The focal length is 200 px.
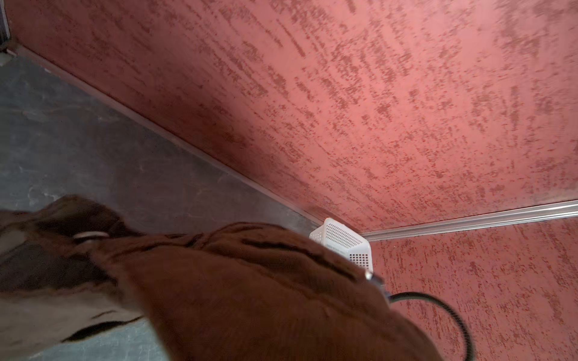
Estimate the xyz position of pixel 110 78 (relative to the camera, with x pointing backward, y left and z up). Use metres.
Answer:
(-0.425, 0.369, 0.196)

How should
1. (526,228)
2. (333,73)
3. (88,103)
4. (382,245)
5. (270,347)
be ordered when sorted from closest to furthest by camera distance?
(270,347), (333,73), (88,103), (526,228), (382,245)

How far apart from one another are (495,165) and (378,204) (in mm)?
314

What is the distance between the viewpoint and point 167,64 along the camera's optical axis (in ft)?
1.243

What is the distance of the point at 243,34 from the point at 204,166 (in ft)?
1.136

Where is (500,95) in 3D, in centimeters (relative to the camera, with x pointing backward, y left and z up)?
(-33.6, -35.4, 13.0)

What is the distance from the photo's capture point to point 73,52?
0.386 metres

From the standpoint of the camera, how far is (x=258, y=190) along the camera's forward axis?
0.679 metres

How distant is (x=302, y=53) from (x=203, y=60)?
0.590 feet

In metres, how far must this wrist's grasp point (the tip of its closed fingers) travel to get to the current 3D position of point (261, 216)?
0.573

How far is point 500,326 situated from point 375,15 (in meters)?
0.860

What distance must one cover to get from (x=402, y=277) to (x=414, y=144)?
610 mm

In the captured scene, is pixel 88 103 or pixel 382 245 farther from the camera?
pixel 382 245

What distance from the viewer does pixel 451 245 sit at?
756 mm

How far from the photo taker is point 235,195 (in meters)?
0.611

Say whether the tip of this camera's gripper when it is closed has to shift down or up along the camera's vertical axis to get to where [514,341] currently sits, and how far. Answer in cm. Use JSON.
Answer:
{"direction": "down", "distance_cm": 37.7}

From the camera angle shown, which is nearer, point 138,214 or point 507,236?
point 138,214

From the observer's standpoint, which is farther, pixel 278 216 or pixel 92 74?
pixel 278 216

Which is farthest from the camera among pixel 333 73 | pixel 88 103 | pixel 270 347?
pixel 88 103

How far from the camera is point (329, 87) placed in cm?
36.8

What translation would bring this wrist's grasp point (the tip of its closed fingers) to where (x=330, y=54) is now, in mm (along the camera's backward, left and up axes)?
(-228, -70, 235)

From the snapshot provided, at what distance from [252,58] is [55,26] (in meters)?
0.345

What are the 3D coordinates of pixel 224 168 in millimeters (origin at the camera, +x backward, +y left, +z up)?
(-608, 187, 28)

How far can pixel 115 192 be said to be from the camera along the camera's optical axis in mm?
410

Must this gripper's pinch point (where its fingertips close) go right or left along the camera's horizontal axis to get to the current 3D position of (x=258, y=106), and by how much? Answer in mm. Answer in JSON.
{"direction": "left", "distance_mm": 60}

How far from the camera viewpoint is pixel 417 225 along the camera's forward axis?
0.824m

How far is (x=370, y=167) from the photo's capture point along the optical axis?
545mm
